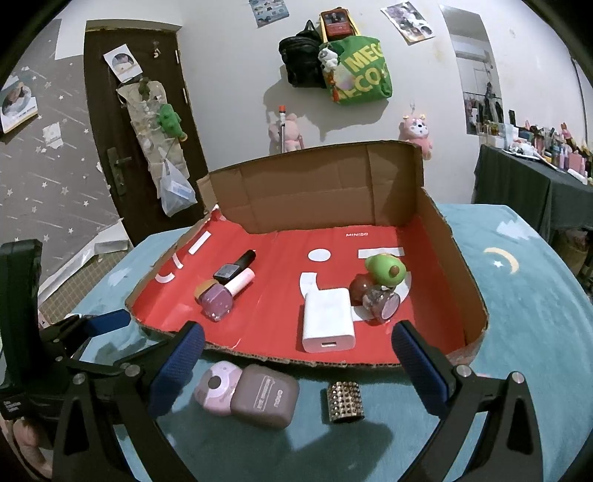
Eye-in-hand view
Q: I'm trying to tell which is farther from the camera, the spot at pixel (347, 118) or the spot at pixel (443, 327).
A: The spot at pixel (347, 118) sits farther back.
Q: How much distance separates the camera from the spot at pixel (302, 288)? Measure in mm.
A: About 271 millimeters from the camera.
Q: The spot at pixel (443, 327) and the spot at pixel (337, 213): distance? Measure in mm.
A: About 248 millimeters, straight-line.
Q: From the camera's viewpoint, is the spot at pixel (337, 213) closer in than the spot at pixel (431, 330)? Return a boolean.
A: False
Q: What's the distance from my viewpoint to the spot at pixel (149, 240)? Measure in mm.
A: It's roughly 573 millimeters from the lens.
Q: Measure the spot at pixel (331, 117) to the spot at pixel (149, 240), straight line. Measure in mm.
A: About 1114 millimeters apart.
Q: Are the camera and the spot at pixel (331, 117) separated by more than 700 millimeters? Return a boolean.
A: True
